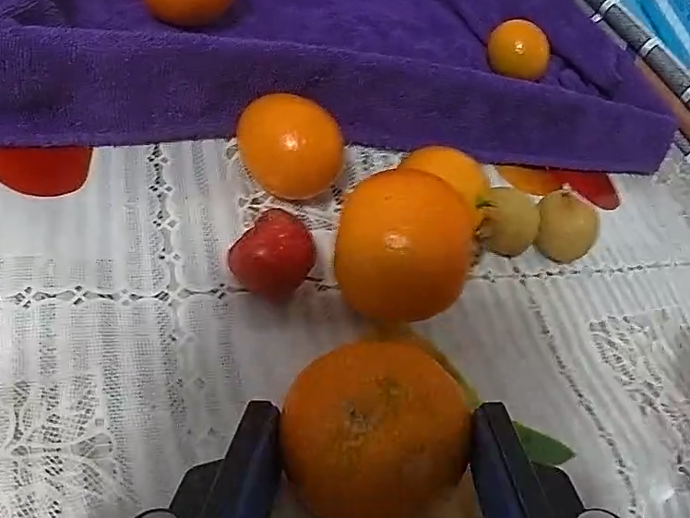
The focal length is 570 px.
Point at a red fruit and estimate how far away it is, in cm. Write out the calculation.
Location: (275, 251)
Edges: (246, 290), (304, 221)
Size in the image = sqrt((304 - 246)^2 + (290 - 221)^2) = 90 px
Physical size: about 2.4 cm
Depth = focal length * physical size / size in the image = 570 * 2.4 / 90 = 15.2 cm
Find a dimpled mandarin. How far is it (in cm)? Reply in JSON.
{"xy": [374, 436], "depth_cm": 10.5}
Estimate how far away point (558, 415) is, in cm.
17.0
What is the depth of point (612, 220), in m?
0.257
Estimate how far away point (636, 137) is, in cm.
27.1
